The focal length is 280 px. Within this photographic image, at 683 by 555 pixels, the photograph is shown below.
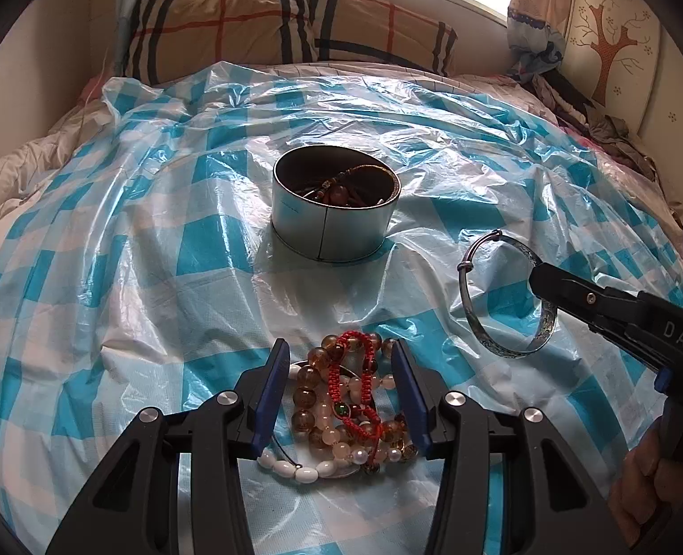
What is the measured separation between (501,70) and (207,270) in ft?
4.995

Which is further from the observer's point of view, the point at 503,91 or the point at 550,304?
the point at 503,91

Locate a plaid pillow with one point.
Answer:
(269, 31)

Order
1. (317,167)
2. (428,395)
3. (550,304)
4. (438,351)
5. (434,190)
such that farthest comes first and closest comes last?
(434,190), (317,167), (438,351), (550,304), (428,395)

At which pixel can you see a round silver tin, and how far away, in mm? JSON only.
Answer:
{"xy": [334, 211], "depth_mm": 170}

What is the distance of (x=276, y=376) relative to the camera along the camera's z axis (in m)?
0.096

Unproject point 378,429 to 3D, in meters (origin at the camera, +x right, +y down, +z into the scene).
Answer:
(0.017, 0.069, 0.110)

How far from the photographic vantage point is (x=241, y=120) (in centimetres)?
35.5

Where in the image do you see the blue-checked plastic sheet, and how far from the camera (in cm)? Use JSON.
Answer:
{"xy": [117, 271], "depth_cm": 15.1}

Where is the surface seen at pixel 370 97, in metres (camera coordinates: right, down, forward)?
(0.063, -0.384, 0.496)

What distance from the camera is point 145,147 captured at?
0.940ft

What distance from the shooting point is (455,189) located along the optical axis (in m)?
0.247

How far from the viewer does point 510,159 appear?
35.1cm

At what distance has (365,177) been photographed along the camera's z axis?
0.748 feet

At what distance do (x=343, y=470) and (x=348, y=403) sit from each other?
0.118 feet

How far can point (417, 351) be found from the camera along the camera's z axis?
15.4 cm

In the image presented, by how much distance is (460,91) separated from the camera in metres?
0.613

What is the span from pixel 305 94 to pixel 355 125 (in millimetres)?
247

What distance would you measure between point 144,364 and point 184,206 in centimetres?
13.8
